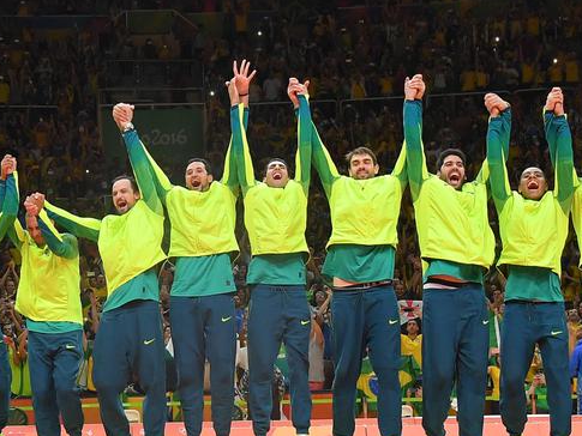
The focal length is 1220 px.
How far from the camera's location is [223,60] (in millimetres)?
25433

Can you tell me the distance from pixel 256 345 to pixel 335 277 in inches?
31.6

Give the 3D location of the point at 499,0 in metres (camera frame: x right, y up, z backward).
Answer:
(4.36, 4.57, -26.51)

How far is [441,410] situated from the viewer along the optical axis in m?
9.36

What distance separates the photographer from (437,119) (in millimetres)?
24300

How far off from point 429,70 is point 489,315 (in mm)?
15767

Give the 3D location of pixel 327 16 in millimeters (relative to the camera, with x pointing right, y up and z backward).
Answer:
(749, 4299, -26433)

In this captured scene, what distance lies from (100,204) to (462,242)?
12344mm

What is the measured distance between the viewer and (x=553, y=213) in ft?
31.5

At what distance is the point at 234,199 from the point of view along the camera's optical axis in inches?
386

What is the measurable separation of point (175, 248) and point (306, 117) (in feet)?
4.75

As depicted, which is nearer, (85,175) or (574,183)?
(574,183)

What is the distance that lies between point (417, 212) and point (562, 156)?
3.89ft

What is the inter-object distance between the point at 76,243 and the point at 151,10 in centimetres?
1590

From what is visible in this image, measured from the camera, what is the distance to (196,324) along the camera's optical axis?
9403mm

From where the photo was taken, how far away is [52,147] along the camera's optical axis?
23372 mm

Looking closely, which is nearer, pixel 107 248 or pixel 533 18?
pixel 107 248

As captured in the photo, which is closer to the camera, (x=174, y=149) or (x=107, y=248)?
(x=107, y=248)

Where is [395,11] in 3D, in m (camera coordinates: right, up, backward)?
(2.20, 4.40, -26.59)

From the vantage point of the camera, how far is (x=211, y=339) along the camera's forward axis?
937 cm

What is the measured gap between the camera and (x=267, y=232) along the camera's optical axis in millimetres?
9513
